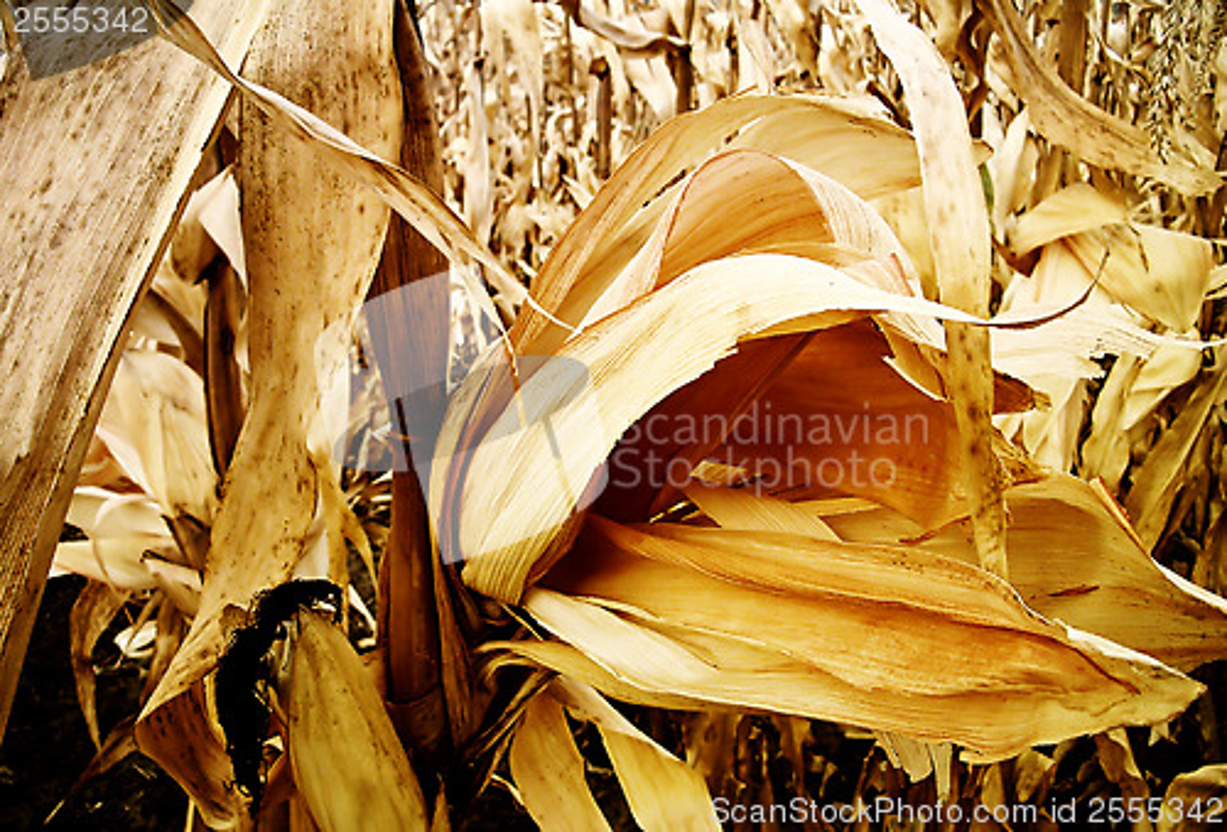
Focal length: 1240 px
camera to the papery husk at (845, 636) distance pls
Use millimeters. 389 millimeters, roughly.
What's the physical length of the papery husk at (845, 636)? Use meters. Maybe 0.210 meters.
